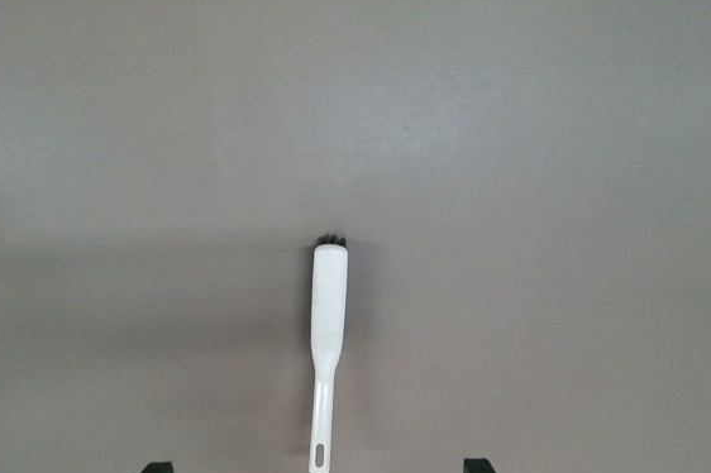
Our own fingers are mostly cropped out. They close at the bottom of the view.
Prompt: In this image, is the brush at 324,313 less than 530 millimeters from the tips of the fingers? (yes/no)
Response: Yes

